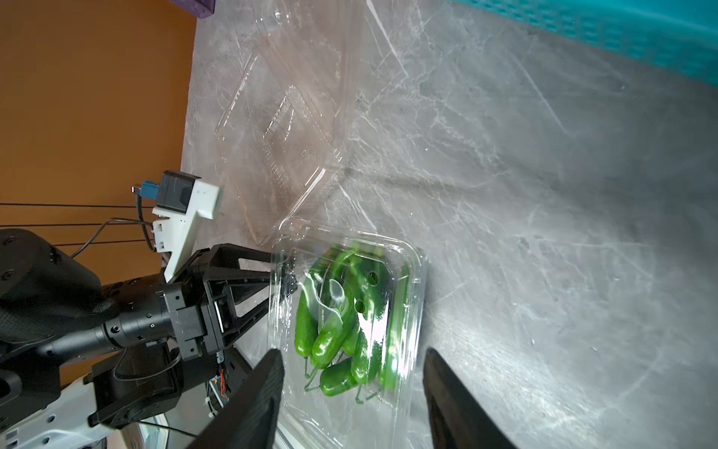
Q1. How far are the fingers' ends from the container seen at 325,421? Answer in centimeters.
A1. The container seen at 325,421 lies roughly 25.1 cm from the fingertips.

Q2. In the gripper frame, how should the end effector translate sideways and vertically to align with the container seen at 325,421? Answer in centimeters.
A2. In the gripper's frame, pointing the fingers straight at the container seen at 325,421 calls for a shift of 3.1 cm to the left and 22.9 cm down.

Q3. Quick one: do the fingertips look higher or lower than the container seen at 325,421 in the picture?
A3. In the picture, the fingertips appear higher than the container seen at 325,421.

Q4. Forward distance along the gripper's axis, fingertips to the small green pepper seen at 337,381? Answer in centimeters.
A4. Measured along the approach axis, the fingertips are short of the small green pepper seen at 337,381 by 8.0 cm.

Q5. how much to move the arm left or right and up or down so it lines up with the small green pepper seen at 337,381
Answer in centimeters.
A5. The alignment correction needed for the small green pepper seen at 337,381 in the gripper's own frame is 1.4 cm to the left and 13.5 cm down.

